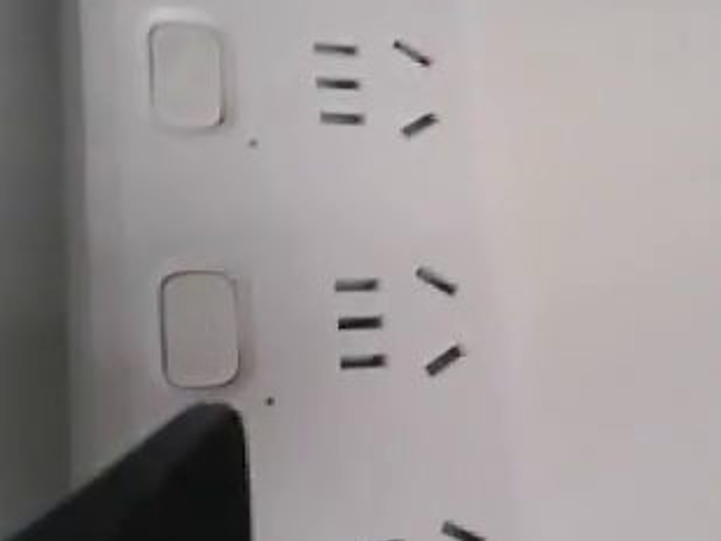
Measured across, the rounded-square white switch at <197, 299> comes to 0.011 m.
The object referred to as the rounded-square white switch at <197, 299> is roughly 0.017 m long.
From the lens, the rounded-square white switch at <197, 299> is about 0.172 m away.
